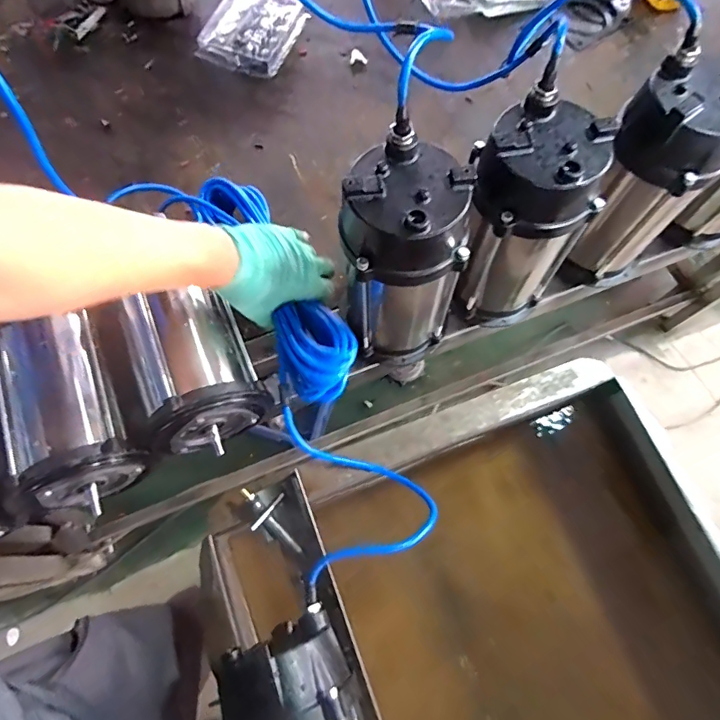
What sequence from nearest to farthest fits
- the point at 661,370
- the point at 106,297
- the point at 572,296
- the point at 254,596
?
1. the point at 106,297
2. the point at 572,296
3. the point at 254,596
4. the point at 661,370

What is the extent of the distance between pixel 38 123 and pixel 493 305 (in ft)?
2.443

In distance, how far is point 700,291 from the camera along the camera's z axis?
1.317 metres

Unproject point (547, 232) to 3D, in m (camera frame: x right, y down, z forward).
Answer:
(0.183, -0.124, 0.465)

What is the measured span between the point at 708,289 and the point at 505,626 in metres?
1.121

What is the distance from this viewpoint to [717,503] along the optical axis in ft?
4.380

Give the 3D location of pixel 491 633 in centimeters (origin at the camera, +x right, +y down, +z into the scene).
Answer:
(19.1, 39.7, 69.0)

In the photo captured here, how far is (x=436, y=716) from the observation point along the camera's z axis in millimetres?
605

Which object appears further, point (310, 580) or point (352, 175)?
point (310, 580)

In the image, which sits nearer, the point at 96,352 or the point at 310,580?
the point at 310,580

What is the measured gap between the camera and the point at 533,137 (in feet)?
1.428

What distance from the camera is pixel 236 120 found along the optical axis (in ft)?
2.543

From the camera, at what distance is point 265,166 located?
74.0 centimetres

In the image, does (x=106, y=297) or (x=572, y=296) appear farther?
(x=572, y=296)

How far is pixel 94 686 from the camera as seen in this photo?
0.475 metres

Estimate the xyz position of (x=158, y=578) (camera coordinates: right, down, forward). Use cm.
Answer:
(-52.6, 57.0, 124.2)

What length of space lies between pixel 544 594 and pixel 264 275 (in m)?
0.602

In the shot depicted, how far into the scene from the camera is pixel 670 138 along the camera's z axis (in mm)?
459

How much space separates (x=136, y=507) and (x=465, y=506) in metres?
0.816

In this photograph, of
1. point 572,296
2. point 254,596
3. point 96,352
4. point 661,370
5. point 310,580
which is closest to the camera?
point 310,580

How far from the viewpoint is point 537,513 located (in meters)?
0.730

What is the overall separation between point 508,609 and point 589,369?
14.61 inches

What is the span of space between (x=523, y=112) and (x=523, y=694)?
73.1 cm
